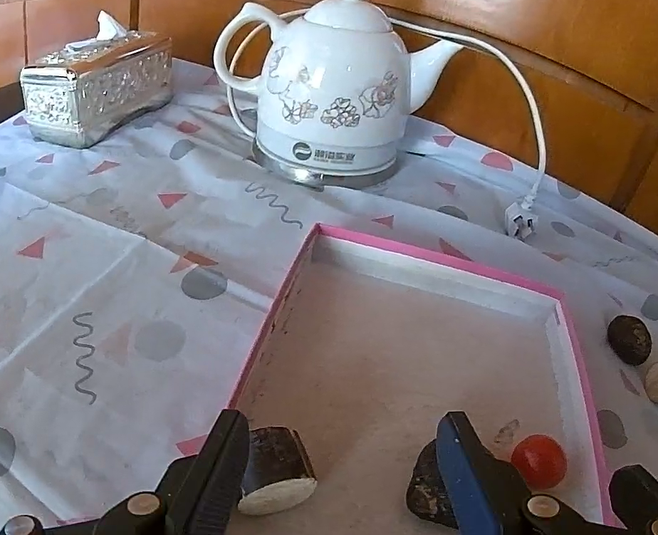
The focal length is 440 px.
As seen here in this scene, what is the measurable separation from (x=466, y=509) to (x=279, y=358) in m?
0.16

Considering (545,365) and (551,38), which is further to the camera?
(551,38)

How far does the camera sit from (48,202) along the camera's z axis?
328 mm

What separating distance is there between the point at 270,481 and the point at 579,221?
0.46 metres

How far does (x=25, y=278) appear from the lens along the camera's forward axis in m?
0.26

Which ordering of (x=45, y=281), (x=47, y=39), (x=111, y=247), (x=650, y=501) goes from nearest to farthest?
1. (x=650, y=501)
2. (x=45, y=281)
3. (x=111, y=247)
4. (x=47, y=39)

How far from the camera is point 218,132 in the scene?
0.46m

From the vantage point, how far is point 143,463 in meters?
0.18

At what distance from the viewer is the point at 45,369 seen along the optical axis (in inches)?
8.02

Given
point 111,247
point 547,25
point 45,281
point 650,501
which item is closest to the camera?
point 650,501

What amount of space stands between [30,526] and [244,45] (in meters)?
0.52

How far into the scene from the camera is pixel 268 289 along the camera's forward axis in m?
0.28

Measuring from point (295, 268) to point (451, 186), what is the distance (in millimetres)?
248

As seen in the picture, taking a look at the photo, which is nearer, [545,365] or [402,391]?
[402,391]

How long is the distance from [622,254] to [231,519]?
462 mm

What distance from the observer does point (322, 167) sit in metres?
0.40

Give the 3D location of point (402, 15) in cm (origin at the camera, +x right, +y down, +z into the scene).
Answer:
(8.5, -30.3, 45.5)

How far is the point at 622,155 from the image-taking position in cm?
42.4

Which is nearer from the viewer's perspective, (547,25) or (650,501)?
(650,501)

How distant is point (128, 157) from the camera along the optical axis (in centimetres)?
40.3

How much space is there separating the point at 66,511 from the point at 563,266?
38.8cm

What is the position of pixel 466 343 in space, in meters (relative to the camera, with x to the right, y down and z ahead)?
(0.088, 0.048, 0.268)

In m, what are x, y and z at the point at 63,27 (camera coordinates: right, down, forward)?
(-0.510, -0.473, 0.635)
